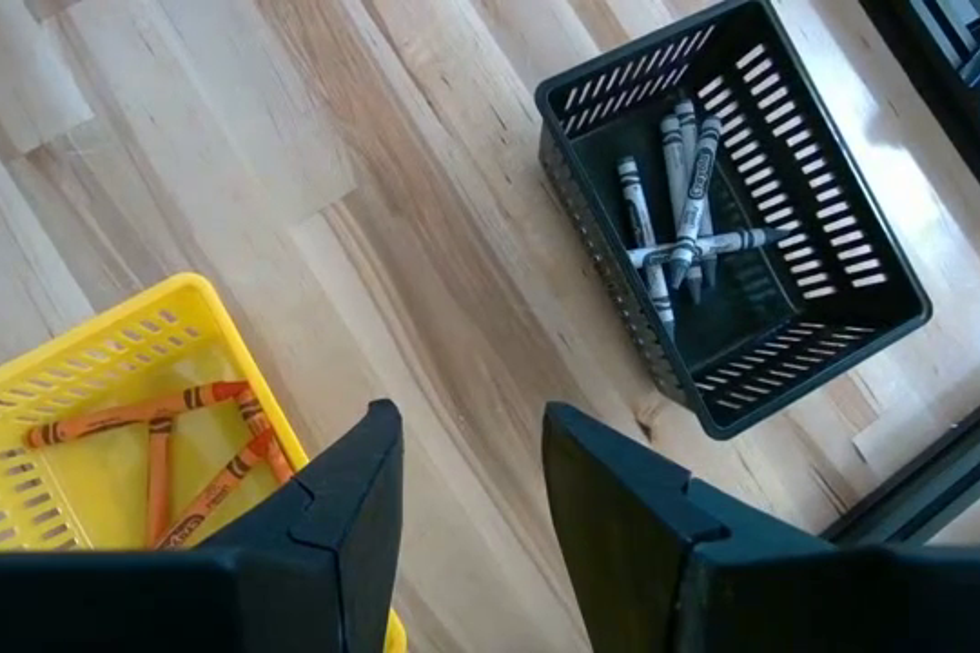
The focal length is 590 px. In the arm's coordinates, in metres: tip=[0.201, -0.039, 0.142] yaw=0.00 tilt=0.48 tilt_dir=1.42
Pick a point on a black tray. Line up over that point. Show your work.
Black tray: at (757, 305)
Spot straight below the gripper: (423, 405)
Gap right in the picture ~ 0.161 m
Gap up in the picture ~ 0.048 m
Picture right, in the arm's axes = (cos(yaw), sin(yaw)) = (cos(0.00), sin(0.00)) = (1.000, 0.000)
Picture up, in the arm's axes = (-sin(yaw), cos(yaw)) = (0.000, 1.000)
Move = gap right * picture right + gap up * picture up = 0.161 * (1.000, 0.000) + 0.048 * (0.000, 1.000) = (0.161, 0.048) m
New position = tip + move = (0.201, -0.039) + (0.161, 0.048) = (0.362, 0.009) m
Length of the move = sqrt(0.161**2 + 0.048**2) = 0.168 m
Lined up before the move (within 0.02 m)? 0.168 >= 0.02, so no
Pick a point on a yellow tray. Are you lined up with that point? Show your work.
Yellow tray: at (107, 428)
Spot straight below the gripper: (423, 405)
Gap right in the picture ~ -0.132 m
Gap up in the picture ~ -0.011 m
Picture right, in the arm's axes = (cos(yaw), sin(yaw)) = (cos(0.00), sin(0.00)) = (1.000, 0.000)
Picture up, in the arm's axes = (-sin(yaw), cos(yaw)) = (0.000, 1.000)
Move = gap right * picture right + gap up * picture up = -0.132 * (1.000, 0.000) + (-0.011) * (0.000, 1.000) = (-0.132, -0.011) m
New position = tip + move = (0.201, -0.039) + (-0.132, -0.011) = (0.069, -0.050) m
Length of the move = sqrt((-0.132)**2 + (-0.011)**2) = 0.132 m
Lined up (within 0.02 m)? 0.132 >= 0.02, so no
